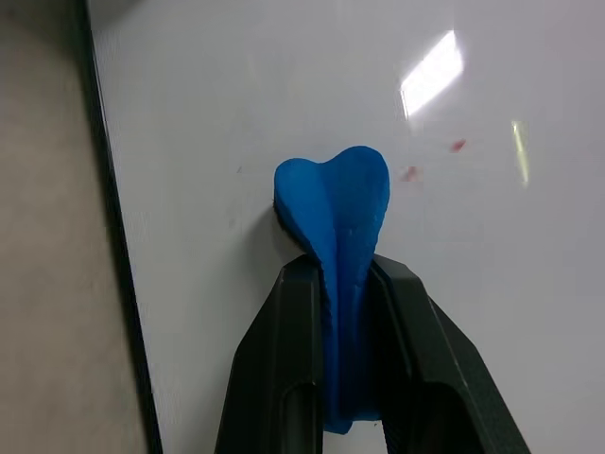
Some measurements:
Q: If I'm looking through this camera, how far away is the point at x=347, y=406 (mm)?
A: About 76 mm
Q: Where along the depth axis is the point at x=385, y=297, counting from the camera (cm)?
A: About 7.2 cm
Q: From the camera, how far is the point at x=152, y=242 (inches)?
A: About 4.7 in
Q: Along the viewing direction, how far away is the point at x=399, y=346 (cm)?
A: About 6.4 cm
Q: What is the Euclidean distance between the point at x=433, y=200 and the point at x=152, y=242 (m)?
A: About 0.090 m
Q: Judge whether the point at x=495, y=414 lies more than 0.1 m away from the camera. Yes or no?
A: No
